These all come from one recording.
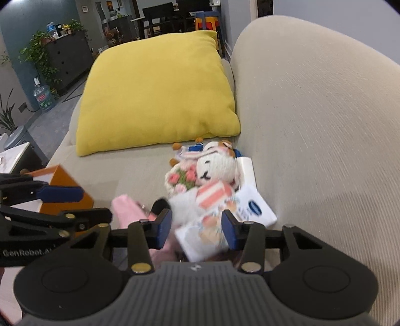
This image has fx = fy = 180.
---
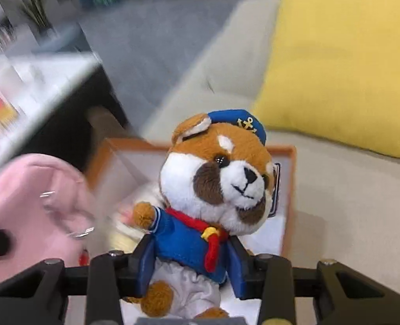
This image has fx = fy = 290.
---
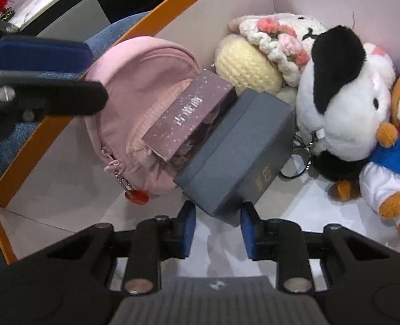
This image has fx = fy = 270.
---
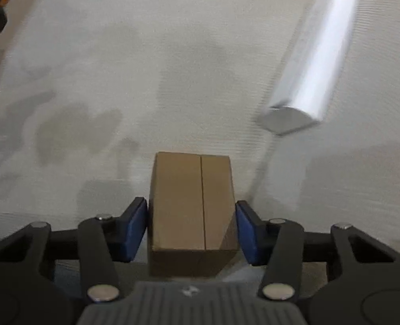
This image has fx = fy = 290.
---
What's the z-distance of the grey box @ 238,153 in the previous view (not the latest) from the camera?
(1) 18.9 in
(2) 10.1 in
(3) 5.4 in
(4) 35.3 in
3
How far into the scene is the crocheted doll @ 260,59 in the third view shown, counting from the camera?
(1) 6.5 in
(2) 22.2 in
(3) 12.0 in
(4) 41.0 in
1
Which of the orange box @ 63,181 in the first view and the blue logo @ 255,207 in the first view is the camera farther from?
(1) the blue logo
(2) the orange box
2
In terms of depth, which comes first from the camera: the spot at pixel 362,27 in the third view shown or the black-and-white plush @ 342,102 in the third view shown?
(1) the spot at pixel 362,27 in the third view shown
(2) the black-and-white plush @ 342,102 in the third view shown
2
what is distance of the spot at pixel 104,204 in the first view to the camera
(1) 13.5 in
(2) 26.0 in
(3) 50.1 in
1
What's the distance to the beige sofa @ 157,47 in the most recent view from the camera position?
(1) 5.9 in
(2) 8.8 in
2
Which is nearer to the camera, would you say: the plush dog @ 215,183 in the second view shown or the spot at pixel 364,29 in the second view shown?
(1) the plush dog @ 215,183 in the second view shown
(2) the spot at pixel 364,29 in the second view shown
1
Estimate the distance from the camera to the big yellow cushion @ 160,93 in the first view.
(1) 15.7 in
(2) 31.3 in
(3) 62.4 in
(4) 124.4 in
1
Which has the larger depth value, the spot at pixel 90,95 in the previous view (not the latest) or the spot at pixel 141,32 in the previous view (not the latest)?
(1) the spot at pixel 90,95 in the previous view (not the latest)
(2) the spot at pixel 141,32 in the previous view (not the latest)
2
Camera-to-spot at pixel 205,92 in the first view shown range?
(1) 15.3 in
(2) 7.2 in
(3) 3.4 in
1
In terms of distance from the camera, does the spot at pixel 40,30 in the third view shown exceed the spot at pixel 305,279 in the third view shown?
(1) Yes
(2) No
1
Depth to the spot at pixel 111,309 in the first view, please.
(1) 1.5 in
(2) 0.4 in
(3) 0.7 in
1
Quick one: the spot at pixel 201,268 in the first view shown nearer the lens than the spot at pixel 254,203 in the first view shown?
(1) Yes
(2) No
1
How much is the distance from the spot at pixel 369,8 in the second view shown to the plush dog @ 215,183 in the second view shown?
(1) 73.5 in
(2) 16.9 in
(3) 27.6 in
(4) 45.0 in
2
